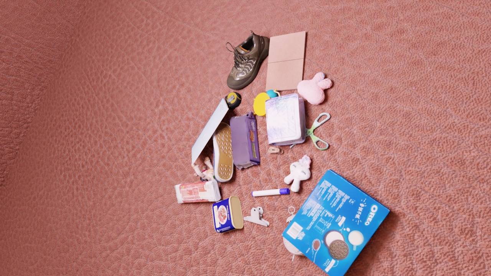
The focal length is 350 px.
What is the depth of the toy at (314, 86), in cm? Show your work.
Edge pixels: (324, 74), (302, 97)
Real span ≈ 10.5 cm
Span in the image = √((324 - 302)² + (97 - 74)²) = 32 px
Distance from the camera = focal length · real span / span in the image = 350 · 10.5 / 32 = 114.8 cm
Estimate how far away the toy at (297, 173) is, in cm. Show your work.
Edge pixels: (309, 156), (286, 184)
Real span ≈ 11.4 cm
Span in the image = √((309 - 286)² + (184 - 156)²) = 36 px
Distance from the camera = focal length · real span / span in the image = 350 · 11.4 / 36 = 110.8 cm
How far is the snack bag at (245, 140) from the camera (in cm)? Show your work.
Edge pixels: (242, 115), (248, 167)
Real span ≈ 19.1 cm
Span in the image = √((248 - 242)² + (167 - 115)²) = 52 px
Distance from the camera = focal length · real span / span in the image = 350 · 19.1 / 52 = 128.6 cm
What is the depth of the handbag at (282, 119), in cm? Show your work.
Edge pixels: (285, 95), (285, 145)
Real span ≈ 16.6 cm
Span in the image = 145 - 95 = 50 px
Distance from the camera = focal length · real span / span in the image = 350 · 16.6 / 50 = 116.2 cm
